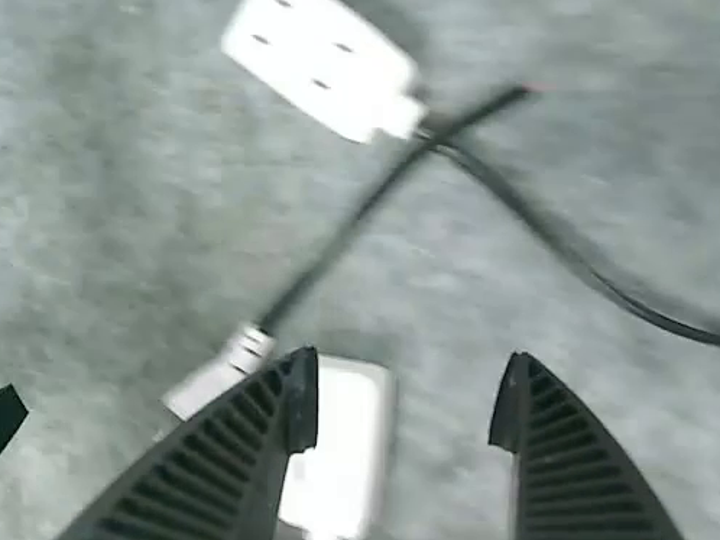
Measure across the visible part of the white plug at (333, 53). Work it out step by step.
Physical span: about 3.2 cm
Edges: (296, 106), (360, 18)
Apparent span = sqrt((360 - 296)^2 + (106 - 18)^2) = 109 px
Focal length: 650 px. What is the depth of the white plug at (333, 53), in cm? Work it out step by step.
Depth = focal length * physical span / apparent span = 650 * 3.2 / 109 = 19.1 cm
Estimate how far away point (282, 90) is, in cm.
20.0
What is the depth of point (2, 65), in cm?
23.9
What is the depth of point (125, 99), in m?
0.226
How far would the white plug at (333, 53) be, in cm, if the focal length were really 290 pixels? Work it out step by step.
Depth = focal length * physical span / apparent span = 290 * 3.2 / 109 = 8.5 cm
